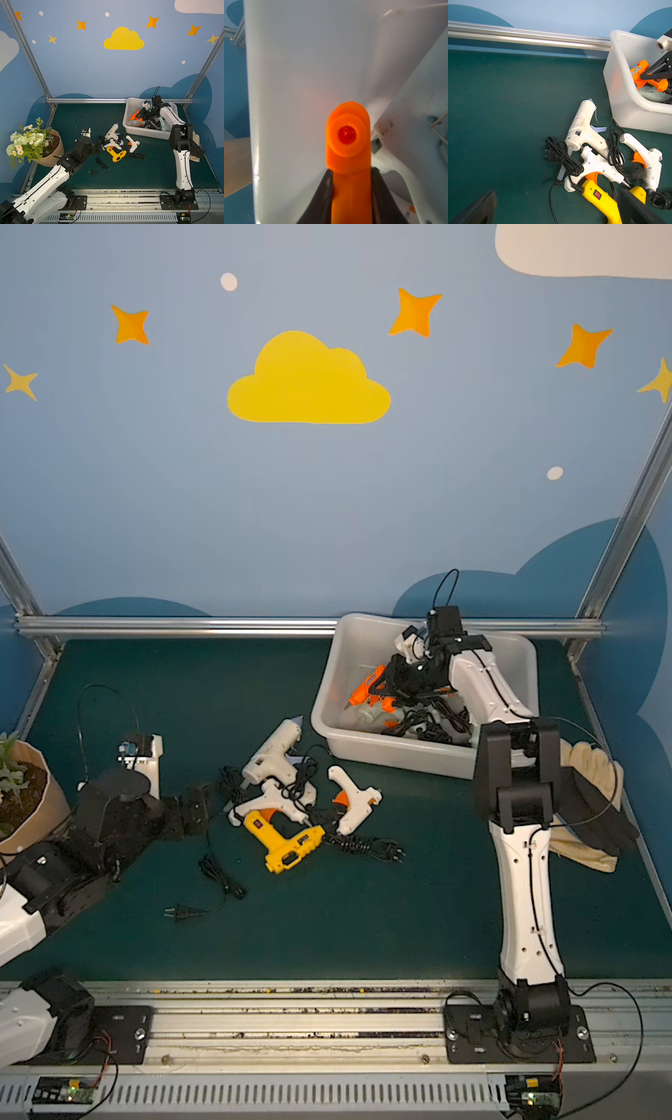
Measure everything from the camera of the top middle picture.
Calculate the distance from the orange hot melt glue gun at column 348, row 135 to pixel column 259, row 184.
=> roughly 4.9 in
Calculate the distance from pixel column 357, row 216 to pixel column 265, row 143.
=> roughly 3.9 in
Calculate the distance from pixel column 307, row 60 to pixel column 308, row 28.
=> roughly 0.9 in
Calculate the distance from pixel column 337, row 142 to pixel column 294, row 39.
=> roughly 3.2 in
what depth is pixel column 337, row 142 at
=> roughly 2.8 in
